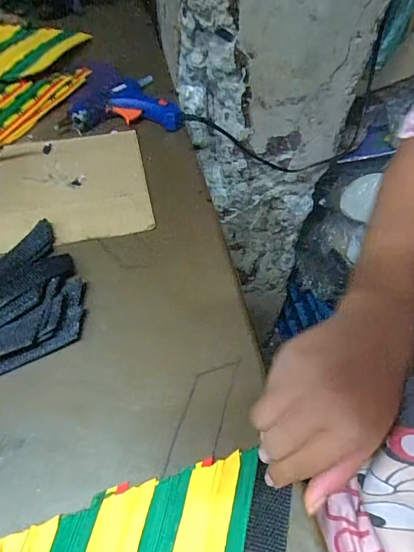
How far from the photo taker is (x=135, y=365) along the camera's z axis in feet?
1.005

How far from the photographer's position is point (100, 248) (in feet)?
1.228

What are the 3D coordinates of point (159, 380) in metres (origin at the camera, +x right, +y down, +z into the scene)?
(-0.037, 0.080, 0.301)

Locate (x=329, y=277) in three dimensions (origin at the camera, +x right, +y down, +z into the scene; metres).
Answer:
(0.244, 0.003, 0.781)

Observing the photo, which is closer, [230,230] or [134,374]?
[134,374]

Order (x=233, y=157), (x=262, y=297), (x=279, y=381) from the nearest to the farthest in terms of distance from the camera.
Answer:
(x=279, y=381), (x=233, y=157), (x=262, y=297)

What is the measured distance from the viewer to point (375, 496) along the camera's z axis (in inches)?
11.30

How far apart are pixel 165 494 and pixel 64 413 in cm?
9.2

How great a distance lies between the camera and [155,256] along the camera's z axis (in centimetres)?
36.8

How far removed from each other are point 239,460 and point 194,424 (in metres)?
0.041

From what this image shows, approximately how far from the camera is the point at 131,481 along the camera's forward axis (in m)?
0.261

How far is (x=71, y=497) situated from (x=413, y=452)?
217mm

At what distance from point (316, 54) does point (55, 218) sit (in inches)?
12.84

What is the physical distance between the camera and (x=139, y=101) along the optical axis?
0.478m

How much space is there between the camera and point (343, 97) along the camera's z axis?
0.479 metres

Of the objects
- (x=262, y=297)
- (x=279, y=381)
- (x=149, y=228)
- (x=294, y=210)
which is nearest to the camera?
(x=279, y=381)

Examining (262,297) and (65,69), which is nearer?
(65,69)

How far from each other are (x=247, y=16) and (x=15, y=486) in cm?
44.2

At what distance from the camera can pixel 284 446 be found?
22.3 cm

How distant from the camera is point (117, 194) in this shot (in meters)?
0.413

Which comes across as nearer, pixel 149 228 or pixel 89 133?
pixel 149 228

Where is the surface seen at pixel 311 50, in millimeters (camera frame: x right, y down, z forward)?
(111, -240, 418)
